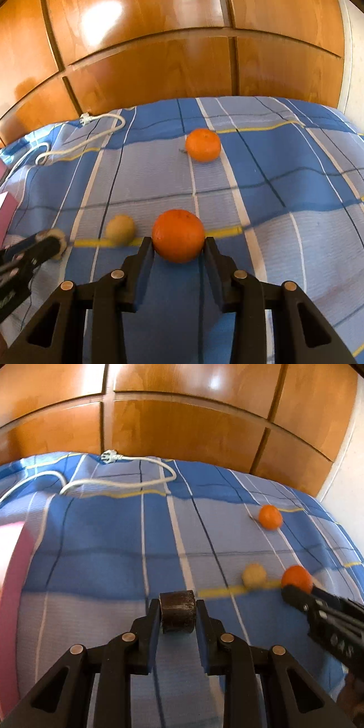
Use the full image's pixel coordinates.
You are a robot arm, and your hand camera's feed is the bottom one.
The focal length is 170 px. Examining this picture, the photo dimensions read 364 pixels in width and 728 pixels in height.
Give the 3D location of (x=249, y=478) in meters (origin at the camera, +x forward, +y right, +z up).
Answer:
(0.380, 0.168, 0.170)

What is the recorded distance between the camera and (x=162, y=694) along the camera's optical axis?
0.084 metres

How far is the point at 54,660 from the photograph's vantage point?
3.11 inches

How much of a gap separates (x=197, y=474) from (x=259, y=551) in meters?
0.196

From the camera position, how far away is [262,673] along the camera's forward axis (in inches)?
2.36

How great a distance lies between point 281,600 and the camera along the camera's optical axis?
0.158 metres

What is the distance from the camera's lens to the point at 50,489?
8.36 inches

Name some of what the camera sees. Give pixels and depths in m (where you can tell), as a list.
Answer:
- white power cord [122,484]
- pink box [15,588]
- blue checked bedspread [111,542]: 0.170 m

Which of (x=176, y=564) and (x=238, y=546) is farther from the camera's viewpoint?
(x=238, y=546)

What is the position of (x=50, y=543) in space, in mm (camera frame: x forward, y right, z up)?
(151, -146, 5)

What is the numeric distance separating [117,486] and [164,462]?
0.521ft

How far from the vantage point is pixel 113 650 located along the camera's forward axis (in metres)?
0.063

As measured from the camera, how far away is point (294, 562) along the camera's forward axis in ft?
0.677

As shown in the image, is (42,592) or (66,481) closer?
(42,592)

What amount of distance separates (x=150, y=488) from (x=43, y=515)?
159 mm

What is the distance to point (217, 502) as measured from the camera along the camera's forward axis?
0.261 meters

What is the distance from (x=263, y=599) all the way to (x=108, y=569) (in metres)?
0.155

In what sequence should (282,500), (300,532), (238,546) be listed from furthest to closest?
(282,500) > (300,532) > (238,546)
